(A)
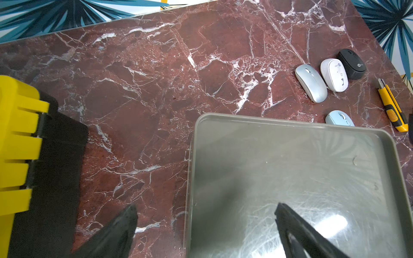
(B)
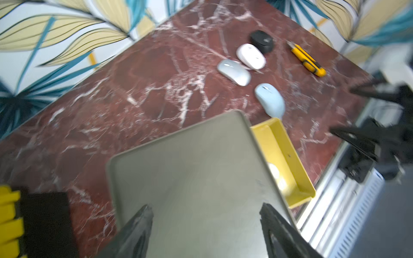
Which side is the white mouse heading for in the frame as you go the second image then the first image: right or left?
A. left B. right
B. right
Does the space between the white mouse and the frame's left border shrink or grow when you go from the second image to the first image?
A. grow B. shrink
A. grow
